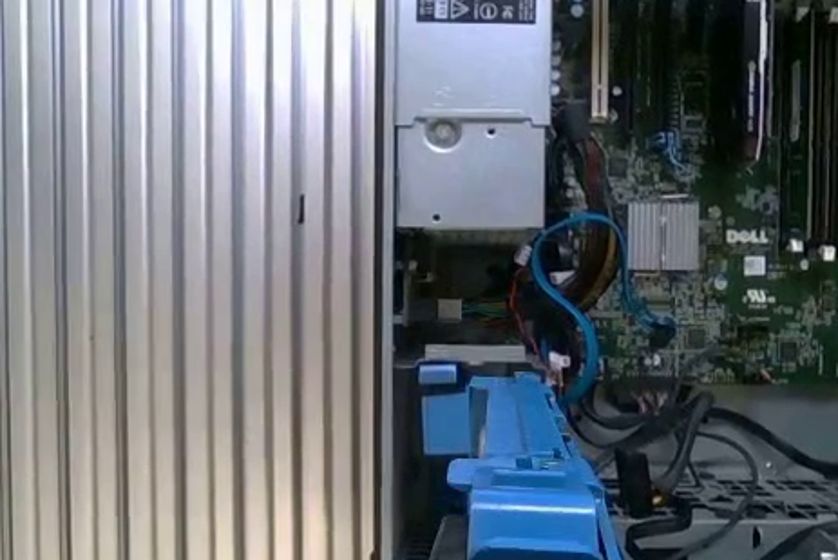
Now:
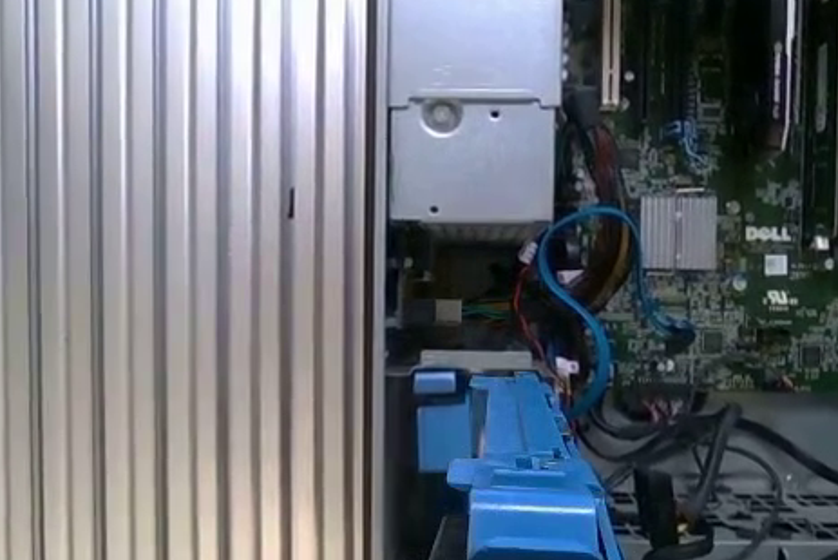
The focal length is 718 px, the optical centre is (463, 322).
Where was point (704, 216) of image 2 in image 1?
[687, 220]
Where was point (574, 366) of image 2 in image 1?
[566, 361]
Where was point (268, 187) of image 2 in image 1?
[280, 194]
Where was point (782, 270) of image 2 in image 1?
[760, 271]
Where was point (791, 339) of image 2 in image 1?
[770, 335]
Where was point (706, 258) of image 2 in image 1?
[689, 259]
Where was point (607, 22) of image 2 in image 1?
[596, 41]
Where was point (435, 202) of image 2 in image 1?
[437, 210]
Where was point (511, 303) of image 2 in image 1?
[507, 302]
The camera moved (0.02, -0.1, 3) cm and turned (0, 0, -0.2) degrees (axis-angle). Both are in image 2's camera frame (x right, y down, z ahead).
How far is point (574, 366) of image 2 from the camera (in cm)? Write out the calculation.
Match in image 1: (566, 361)
Lens distortion: small
With the camera's turn undone = (566, 361) rotated by (0, 0, 0.2) degrees = (566, 361)
Disparity in x = 566 - 574 = -8 px, too small to triangulate
Depth by eye ~ 36.8 cm
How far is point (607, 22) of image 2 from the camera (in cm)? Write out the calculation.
Match in image 1: (596, 41)
Lens distortion: small
With the camera's turn undone = (596, 41) rotated by (0, 0, 0.2) degrees = (597, 41)
Disparity in y = 41 - 22 = 19 px
Pixels from centre = 41 - 322 = -281 px
Depth = (focal length * move down - pixels from centre * move ahead) / disparity = (718 * (-0.1) - (-281) * 3) / 19 = (-71.8 - (-843)) / 19 = 771.2 / 19 = 40.6 cm
